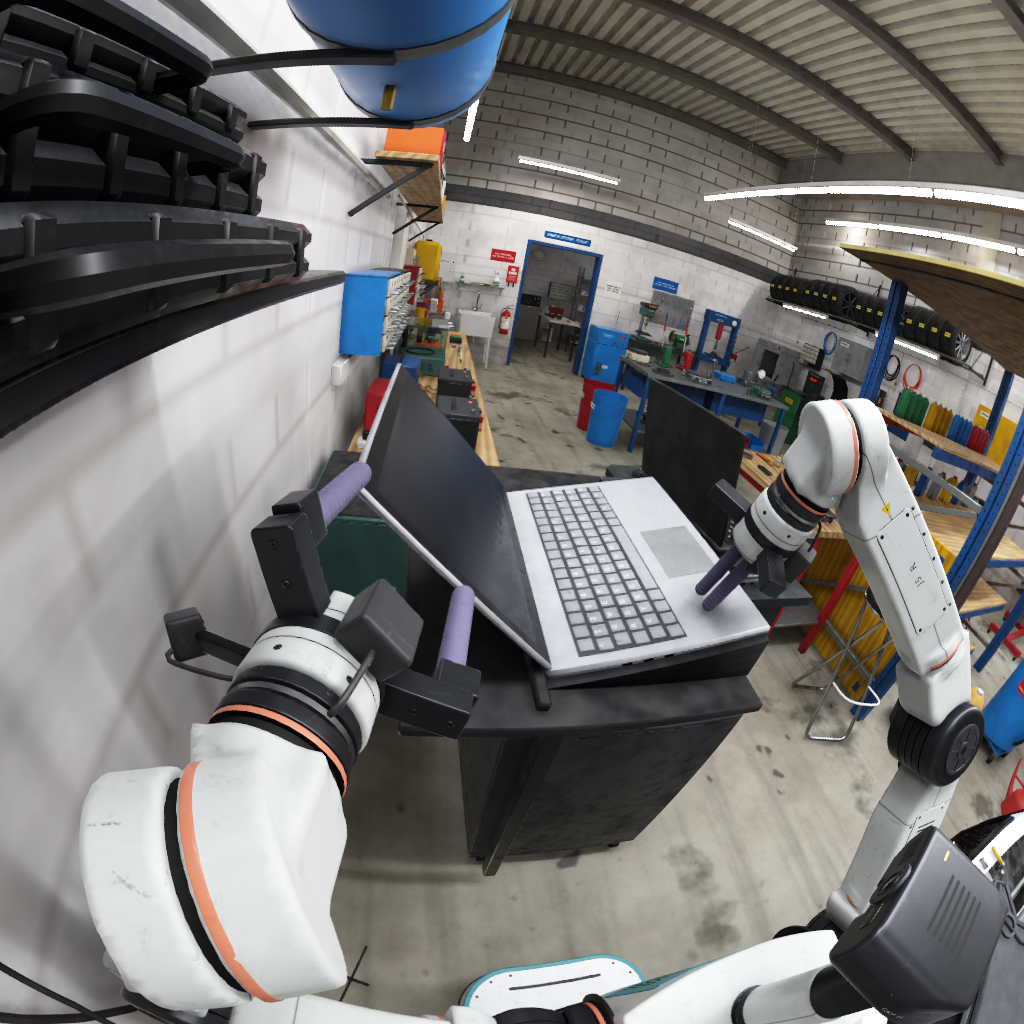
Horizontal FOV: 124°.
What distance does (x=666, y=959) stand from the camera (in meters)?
1.002

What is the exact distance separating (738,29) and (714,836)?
22.304 ft

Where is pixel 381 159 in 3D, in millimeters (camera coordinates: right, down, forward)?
(-458, -1238, 1294)

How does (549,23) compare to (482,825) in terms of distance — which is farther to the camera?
(549,23)

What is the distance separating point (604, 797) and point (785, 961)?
0.806 meters

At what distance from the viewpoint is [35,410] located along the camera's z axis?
0.077m

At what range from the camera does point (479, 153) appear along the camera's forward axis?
591.0 centimetres

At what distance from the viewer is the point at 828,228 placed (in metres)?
6.112

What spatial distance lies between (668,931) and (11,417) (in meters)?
1.898

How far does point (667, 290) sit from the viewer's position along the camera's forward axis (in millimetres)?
7430

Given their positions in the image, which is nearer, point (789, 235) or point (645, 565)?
point (645, 565)

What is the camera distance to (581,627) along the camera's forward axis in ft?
1.718

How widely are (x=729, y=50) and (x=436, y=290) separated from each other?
5230 millimetres

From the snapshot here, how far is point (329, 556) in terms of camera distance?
138.7cm

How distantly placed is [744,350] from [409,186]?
27.001 ft

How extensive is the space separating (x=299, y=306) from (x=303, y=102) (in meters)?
0.579

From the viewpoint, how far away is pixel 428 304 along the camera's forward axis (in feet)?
18.682

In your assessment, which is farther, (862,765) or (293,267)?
(862,765)

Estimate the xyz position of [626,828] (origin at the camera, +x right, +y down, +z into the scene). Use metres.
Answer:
(0.369, 1.019, 1.255)

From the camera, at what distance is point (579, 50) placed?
4.301 metres

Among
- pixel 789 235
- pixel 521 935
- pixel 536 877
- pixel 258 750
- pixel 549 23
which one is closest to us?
pixel 258 750

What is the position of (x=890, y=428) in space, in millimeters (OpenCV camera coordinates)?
(5567, -1228, 5319)

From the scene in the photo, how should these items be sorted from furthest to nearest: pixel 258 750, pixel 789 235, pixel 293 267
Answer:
pixel 789 235 → pixel 293 267 → pixel 258 750
